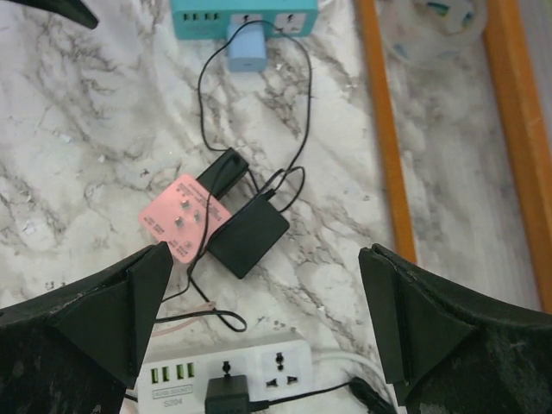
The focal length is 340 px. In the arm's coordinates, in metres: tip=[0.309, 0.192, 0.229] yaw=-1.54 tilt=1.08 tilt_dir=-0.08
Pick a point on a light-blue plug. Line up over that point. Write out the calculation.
Light-blue plug: pixel (247, 47)
Going straight down, the gripper lands at: (238, 267)
Gap right in the image ≈ 0.008 m
Gap up in the image ≈ 0.237 m
Image right, in the arm's axes = (cos(yaw), sin(yaw)) = (cos(-1.54), sin(-1.54)) = (0.031, -1.000)
Image up, in the arm's axes = (-sin(yaw), cos(yaw)) = (1.000, 0.031)
Move = gap right × image right + gap up × image up = 0.008 × (0.031, -1.000) + 0.237 × (1.000, 0.031) = (0.237, -0.001) m
Target = tip + move = (0.309, 0.192) + (0.237, -0.001) = (0.546, 0.191) m
Distance to move = √(0.237² + (-0.001)²) = 0.237 m
Lined up to begin with (within 0.02 m)? 0.237 ≥ 0.02, so no
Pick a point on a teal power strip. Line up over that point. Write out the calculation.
Teal power strip: pixel (198, 19)
Going straight down, the gripper lands at: (238, 267)
Gap right in the image ≈ -0.045 m
Gap up in the image ≈ 0.259 m
Image right, in the arm's axes = (cos(yaw), sin(yaw)) = (cos(-1.54), sin(-1.54)) = (0.031, -1.000)
Image up, in the arm's axes = (-sin(yaw), cos(yaw)) = (1.000, 0.031)
Move = gap right × image right + gap up × image up = -0.045 × (0.031, -1.000) + 0.259 × (1.000, 0.031) = (0.258, 0.053) m
Target = tip + move = (0.309, 0.192) + (0.258, 0.053) = (0.567, 0.245) m
Distance to move = √(0.258² + 0.053²) = 0.263 m
Lined up to begin with (within 0.02 m)? 0.263 ≥ 0.02, so no
